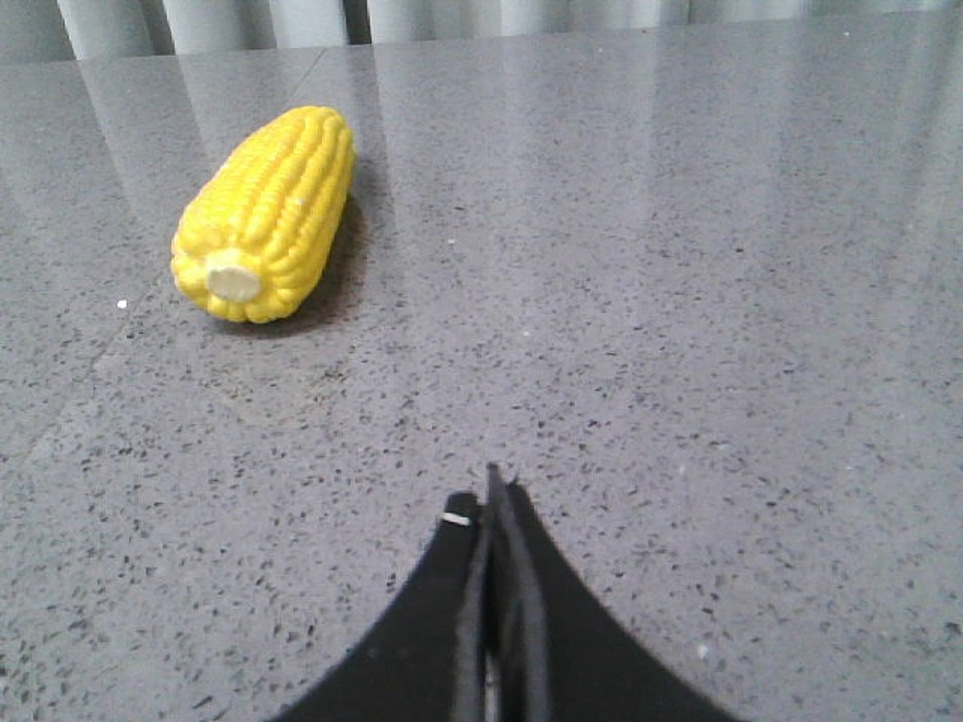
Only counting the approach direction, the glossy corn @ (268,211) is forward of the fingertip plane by 15.1cm.
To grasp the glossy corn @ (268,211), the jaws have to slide left.
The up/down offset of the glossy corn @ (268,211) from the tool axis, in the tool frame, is 2.5cm up.
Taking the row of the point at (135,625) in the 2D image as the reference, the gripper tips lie above it.
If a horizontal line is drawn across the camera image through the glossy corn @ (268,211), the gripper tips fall below it.
